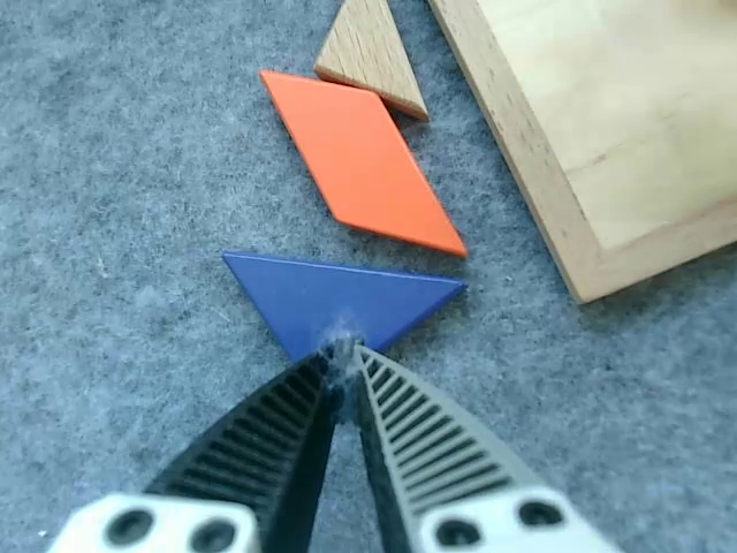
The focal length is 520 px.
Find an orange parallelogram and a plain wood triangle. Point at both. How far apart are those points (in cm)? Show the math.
Orange parallelogram: pixel (366, 173), depth: about 13.5 cm
Plain wood triangle: pixel (364, 54), depth: about 13.8 cm
Offset across the image: about 3.2 cm
Depth offset = 13.8 - 13.5 = 0.3 cm
Total distance = sqrt(offset across the image^2 + depth offset^2) = sqrt(3.2^2 + 0.3^2) = 3.2 cm
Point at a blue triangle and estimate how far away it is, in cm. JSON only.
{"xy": [313, 304], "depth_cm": 13.4}
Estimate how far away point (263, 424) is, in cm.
9.7
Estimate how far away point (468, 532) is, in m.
0.071
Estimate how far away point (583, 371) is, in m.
0.128
